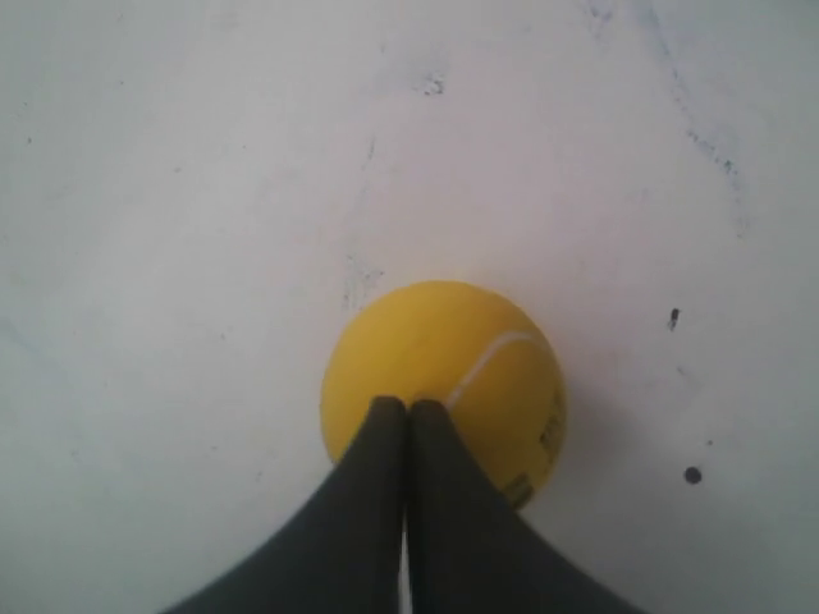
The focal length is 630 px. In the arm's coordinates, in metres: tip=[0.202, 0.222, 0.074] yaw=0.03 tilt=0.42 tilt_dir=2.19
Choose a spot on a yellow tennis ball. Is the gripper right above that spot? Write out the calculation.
Yellow tennis ball: at (448, 342)
Going straight down, the gripper lands at: (456, 385)
Gap right in the picture ~ 0.006 m
Gap up in the picture ~ 0.019 m
Picture right, in the arm's axes = (cos(yaw), sin(yaw)) = (cos(0.03), sin(0.03)) = (1.000, 0.030)
Picture up, in the arm's axes = (-sin(yaw), cos(yaw)) = (-0.030, 1.000)
Move = gap right * picture right + gap up * picture up = 0.006 * (1.000, 0.030) + 0.019 * (-0.030, 1.000) = (0.005, 0.019) m
Goal = tip + move = (0.202, 0.222) + (0.005, 0.019) = (0.207, 0.241) m
Length of the move = sqrt(0.005**2 + 0.019**2) = 0.01965 m
Lined up (within 0.02 m)? 0.01965 < 0.02, so yes
